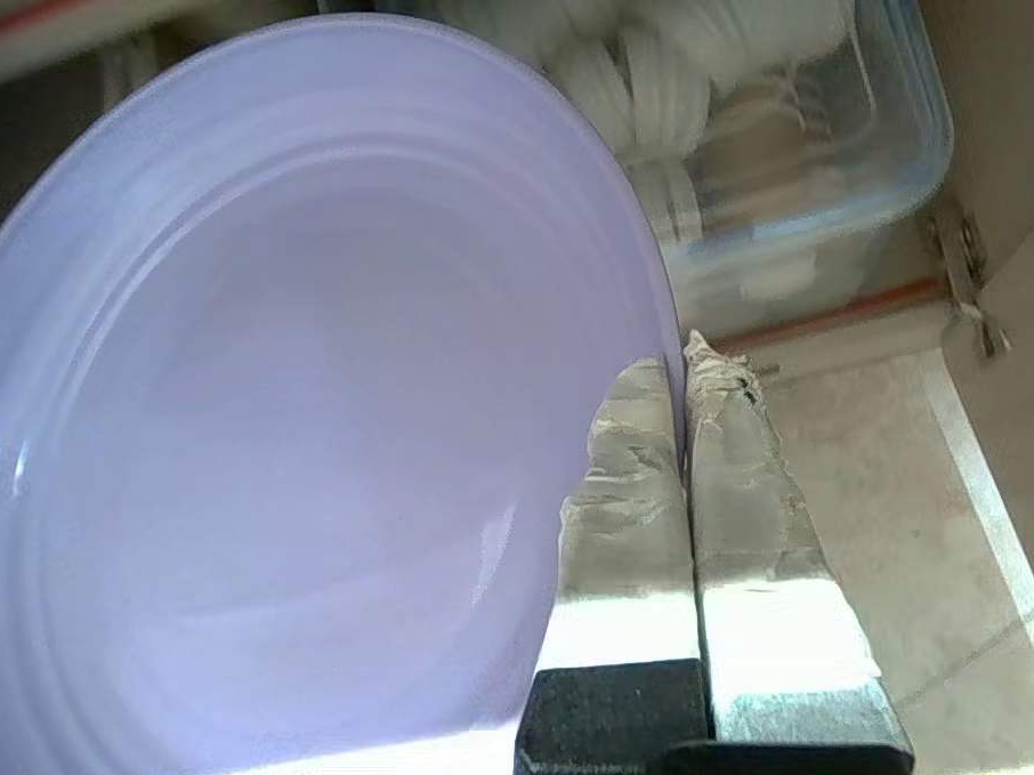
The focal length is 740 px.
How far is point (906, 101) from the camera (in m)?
0.38
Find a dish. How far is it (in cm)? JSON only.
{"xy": [261, 422], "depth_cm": 18.1}
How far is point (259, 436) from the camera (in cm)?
18.1
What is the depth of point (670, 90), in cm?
43.2
